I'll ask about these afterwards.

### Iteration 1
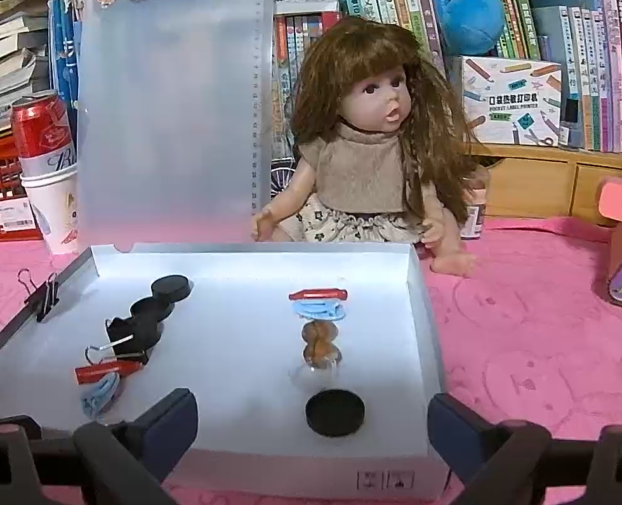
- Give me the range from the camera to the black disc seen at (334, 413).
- 25.4 centimeters.
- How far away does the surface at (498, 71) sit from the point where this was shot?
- 45.2 centimeters.

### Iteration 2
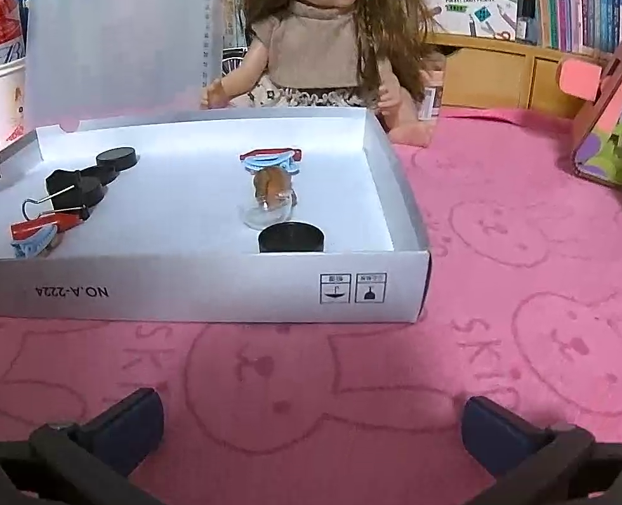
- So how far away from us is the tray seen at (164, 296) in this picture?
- 18.7 centimeters.
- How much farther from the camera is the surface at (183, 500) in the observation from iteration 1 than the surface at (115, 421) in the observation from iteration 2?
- 10.2 centimeters.
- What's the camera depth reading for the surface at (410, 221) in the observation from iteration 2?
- 21.4 centimeters.
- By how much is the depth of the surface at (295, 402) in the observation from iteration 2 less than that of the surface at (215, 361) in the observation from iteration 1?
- 14.6 centimeters.
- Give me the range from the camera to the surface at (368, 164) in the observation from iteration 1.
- 42.8 centimeters.
